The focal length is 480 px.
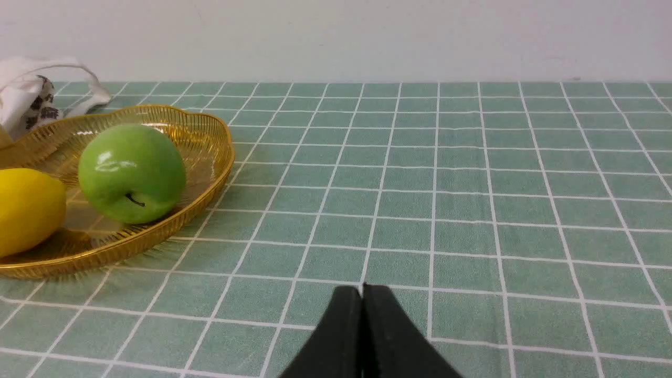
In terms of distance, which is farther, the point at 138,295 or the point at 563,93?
the point at 563,93

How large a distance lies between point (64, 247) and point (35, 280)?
0.03 meters

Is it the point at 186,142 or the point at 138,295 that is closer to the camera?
the point at 138,295

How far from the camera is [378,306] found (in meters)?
0.10

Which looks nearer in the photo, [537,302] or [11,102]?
[537,302]

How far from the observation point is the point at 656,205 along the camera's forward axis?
376 millimetres

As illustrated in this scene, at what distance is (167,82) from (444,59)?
1.217 feet

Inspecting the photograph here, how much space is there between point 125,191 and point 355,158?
204 millimetres

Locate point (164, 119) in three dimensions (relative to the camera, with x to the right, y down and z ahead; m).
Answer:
(-0.189, -0.081, 0.498)

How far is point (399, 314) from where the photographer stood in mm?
98

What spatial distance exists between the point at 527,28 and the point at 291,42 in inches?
10.97

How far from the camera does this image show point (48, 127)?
1.553 feet

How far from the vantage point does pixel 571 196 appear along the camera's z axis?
393 mm

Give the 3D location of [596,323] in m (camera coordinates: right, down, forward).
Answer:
(0.151, 0.076, 0.289)

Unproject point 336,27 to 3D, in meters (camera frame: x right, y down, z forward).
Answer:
(-0.011, -0.205, 0.575)

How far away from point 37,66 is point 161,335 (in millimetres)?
388

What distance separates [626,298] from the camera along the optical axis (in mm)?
303

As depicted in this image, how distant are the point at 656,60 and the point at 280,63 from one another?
445mm

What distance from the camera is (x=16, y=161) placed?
451 millimetres

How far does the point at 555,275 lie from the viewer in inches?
12.68

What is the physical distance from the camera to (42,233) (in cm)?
35.9

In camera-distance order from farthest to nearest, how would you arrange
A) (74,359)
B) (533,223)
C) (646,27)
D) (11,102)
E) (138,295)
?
1. (646,27)
2. (11,102)
3. (533,223)
4. (138,295)
5. (74,359)

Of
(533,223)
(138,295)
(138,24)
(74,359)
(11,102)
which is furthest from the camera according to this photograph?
(138,24)
